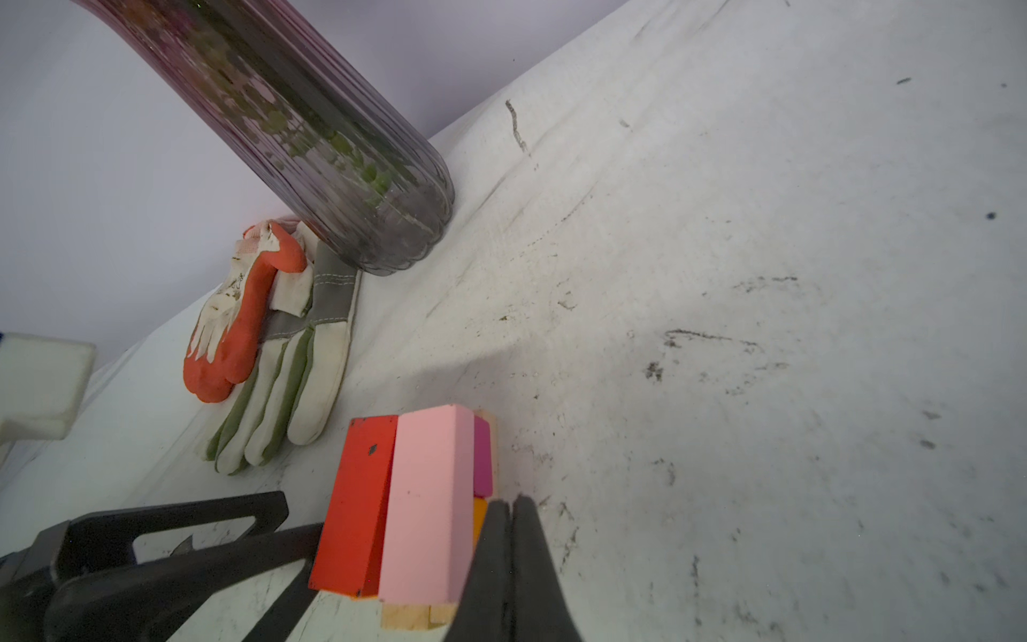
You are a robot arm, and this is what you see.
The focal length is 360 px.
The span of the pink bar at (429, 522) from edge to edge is 32 mm.
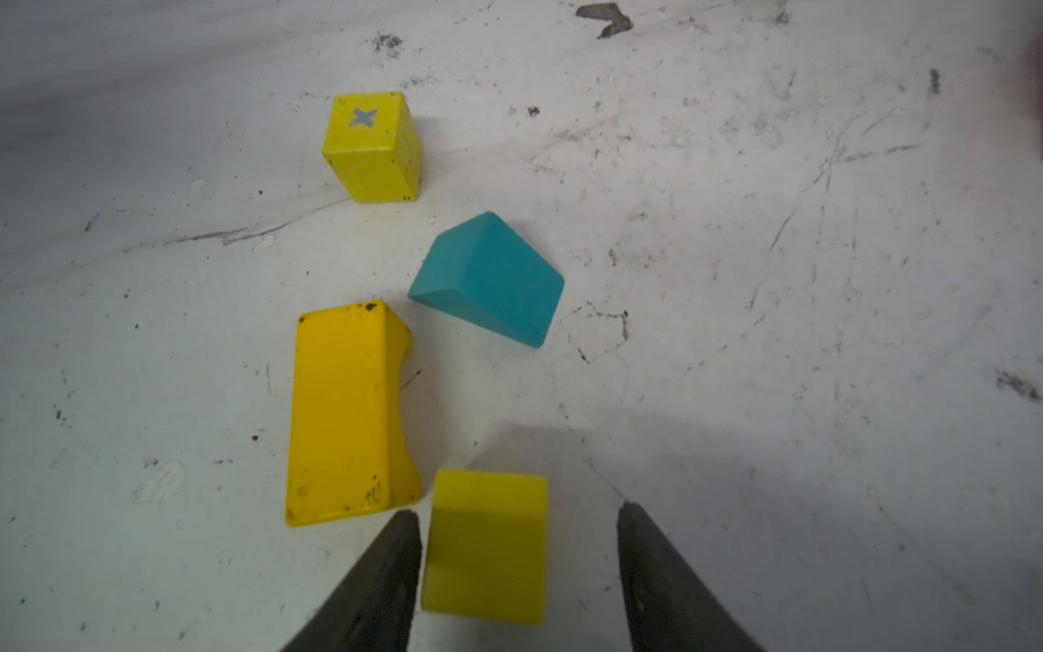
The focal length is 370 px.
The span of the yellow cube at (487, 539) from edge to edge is 30 mm.
